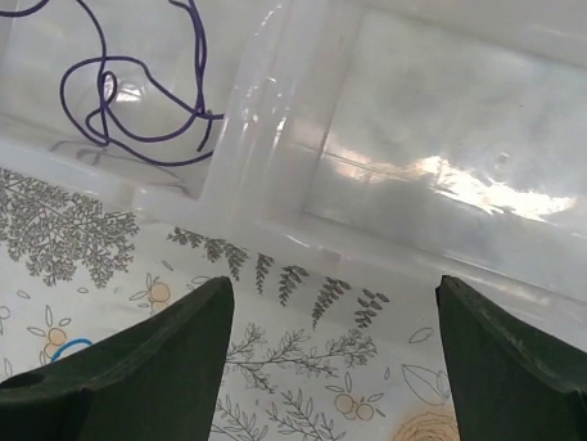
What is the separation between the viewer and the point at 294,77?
0.518ft

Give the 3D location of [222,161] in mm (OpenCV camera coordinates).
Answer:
(-22, -19, 164)

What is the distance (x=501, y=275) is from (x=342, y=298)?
7.4 cm

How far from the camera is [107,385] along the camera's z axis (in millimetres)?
74

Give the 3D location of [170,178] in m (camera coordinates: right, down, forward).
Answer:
(-0.058, -0.020, 0.244)

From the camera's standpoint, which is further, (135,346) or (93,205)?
(93,205)

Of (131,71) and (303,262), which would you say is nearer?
(303,262)

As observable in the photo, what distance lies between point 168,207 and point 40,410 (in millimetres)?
114

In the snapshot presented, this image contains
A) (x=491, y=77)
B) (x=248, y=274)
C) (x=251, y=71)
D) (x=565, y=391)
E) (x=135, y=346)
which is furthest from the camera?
(x=248, y=274)

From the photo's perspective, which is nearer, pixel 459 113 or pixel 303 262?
pixel 303 262

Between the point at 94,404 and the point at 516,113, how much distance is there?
0.21 m

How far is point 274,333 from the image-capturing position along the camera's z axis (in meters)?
0.24

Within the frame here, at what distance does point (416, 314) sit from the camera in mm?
232

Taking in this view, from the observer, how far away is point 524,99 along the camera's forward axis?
0.22 metres

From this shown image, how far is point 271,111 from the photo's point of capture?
16.1 cm

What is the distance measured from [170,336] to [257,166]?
0.250 ft

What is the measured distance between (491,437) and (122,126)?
216 mm

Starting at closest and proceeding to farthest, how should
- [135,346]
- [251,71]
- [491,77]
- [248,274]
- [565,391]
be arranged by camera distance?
1. [565,391]
2. [135,346]
3. [251,71]
4. [491,77]
5. [248,274]

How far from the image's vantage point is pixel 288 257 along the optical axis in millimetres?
163

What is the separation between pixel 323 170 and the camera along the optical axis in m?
0.23

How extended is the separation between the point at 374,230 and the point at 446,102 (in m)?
0.07

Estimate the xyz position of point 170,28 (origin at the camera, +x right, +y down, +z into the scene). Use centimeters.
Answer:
(-5.8, -9.0, 24.4)

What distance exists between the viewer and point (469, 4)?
7.44 inches
